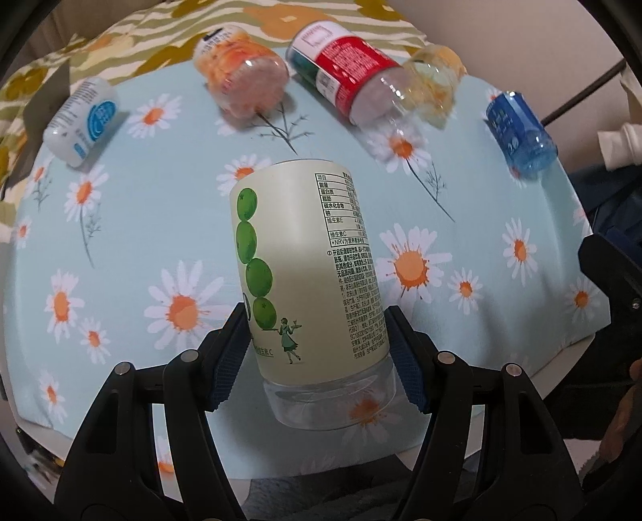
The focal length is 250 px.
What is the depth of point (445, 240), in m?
0.174
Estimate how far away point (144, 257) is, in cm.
14.1
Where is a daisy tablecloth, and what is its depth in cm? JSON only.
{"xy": [141, 225], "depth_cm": 14.6}
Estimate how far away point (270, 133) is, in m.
0.179
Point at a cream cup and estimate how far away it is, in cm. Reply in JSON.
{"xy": [309, 277], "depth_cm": 8.4}
